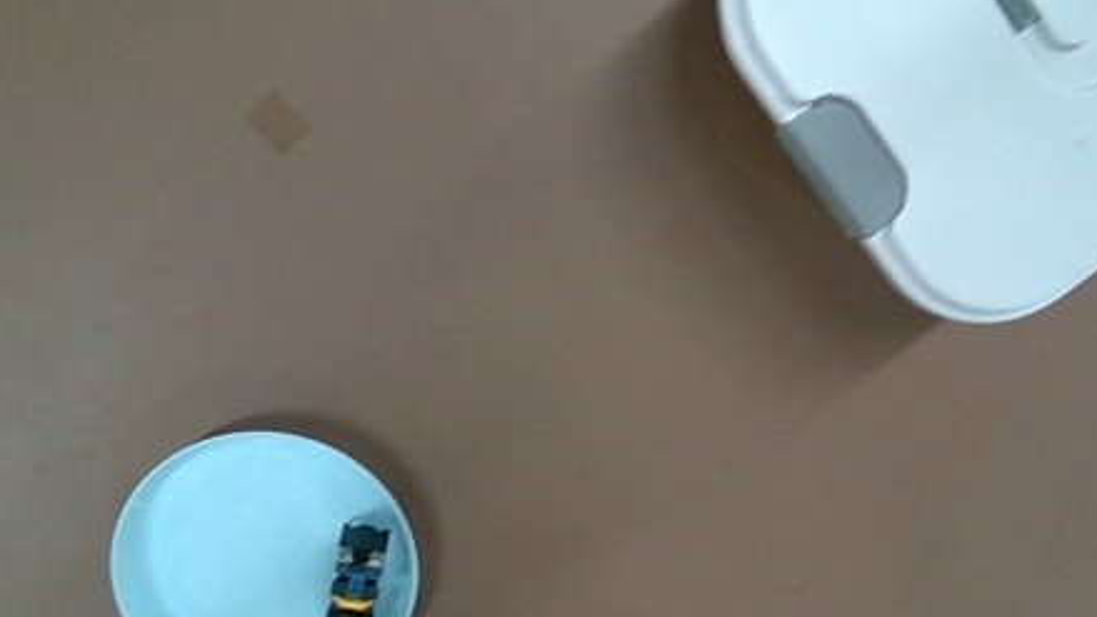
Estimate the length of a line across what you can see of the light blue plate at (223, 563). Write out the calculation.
Physical size ≈ 18.6 cm
Edge pixels: (113, 569), (418, 569)
Size in the image = 418 - 113 = 305 px
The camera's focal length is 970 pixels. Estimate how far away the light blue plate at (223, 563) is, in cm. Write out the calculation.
Distance from the camera = focal length · physical size / size in the image = 970 · 18.6 / 305 = 59.2 cm
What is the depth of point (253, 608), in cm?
61.9
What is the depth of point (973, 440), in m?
0.637
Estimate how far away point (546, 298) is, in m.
0.592
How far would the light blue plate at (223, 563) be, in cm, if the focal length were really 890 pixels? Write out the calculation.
Distance from the camera = focal length · physical size / size in the image = 890 · 18.6 / 305 = 54.3 cm
